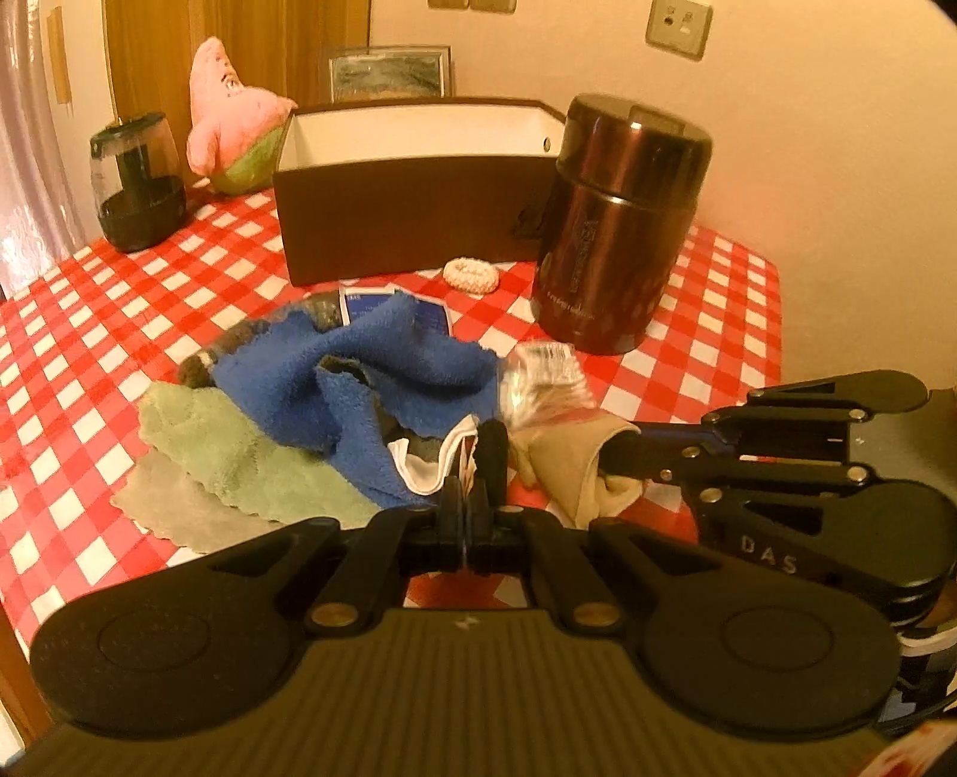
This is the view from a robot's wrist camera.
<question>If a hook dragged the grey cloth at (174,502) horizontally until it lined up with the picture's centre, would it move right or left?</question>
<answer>Right</answer>
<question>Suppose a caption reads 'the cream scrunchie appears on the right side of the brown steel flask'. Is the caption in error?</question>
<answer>Yes</answer>
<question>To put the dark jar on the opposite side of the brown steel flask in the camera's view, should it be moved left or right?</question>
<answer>Right</answer>
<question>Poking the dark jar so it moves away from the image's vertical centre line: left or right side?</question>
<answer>Right</answer>
